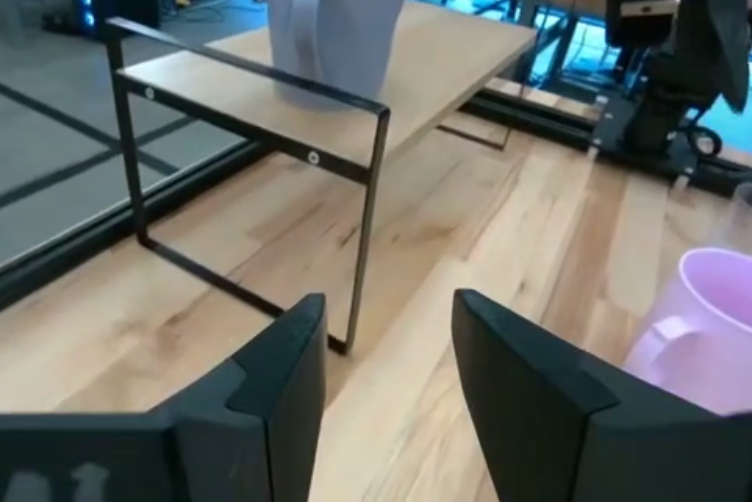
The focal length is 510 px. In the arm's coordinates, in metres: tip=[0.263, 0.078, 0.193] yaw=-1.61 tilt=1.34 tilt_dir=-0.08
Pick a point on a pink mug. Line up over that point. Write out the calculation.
Pink mug: at (737, 329)
Going straight down, the gripper lands: below the image
Error right in the image ~ 0.234 m
Error up in the image ~ 0.127 m
Image right, in the arm's axes = (cos(yaw), sin(yaw)) = (cos(-1.61), sin(-1.61)) = (-0.039, -0.999)
Image up, in the arm's axes = (-sin(yaw), cos(yaw)) = (0.999, -0.039)
Move = error right * image right + error up * image up = 0.234 * (-0.039, -0.999) + 0.127 * (0.999, -0.039) = (0.118, -0.239) m
Goal = tip + move = (0.263, 0.078) + (0.118, -0.239) = (0.381, -0.161) m
Length of the move = sqrt(0.118**2 + (-0.239)**2) = 0.267 m
Lined up already (within 0.02 m)? 0.267 >= 0.02, so no
